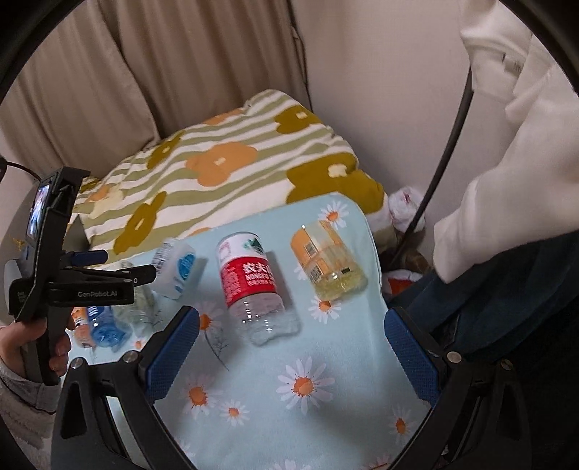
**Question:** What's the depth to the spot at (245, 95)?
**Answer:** 122 centimeters

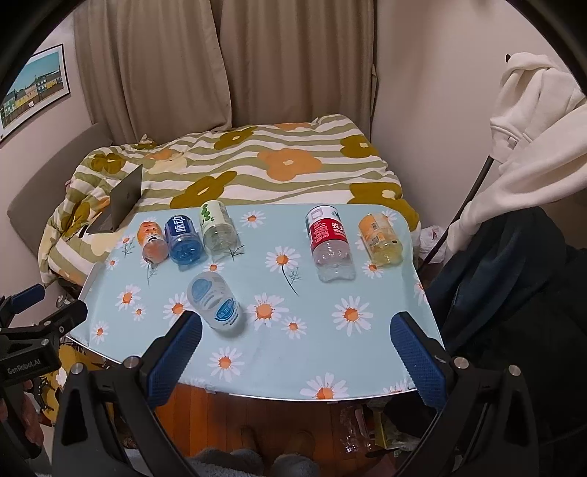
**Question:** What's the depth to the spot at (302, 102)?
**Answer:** 136 centimeters

